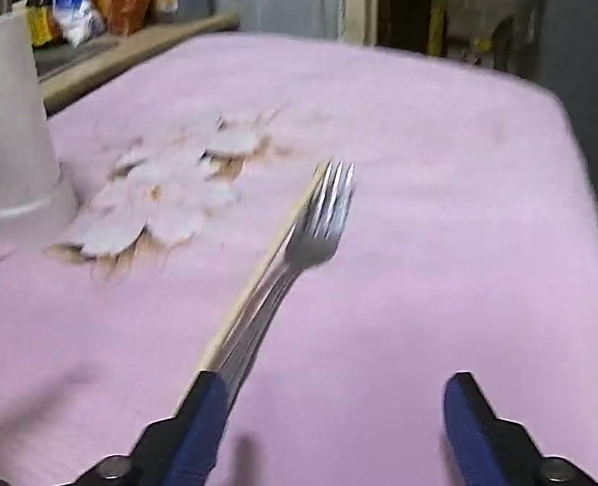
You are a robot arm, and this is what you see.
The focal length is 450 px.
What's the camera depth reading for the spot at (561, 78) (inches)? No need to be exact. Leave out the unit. 36
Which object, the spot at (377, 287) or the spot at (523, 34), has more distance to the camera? spot at (523, 34)
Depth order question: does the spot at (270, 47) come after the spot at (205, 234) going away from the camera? yes
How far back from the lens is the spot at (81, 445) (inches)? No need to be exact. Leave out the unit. 5
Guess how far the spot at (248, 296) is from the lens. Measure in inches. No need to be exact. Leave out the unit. 8
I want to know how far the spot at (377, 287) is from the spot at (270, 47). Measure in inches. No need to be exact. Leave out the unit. 16
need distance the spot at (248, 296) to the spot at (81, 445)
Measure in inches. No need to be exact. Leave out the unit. 4
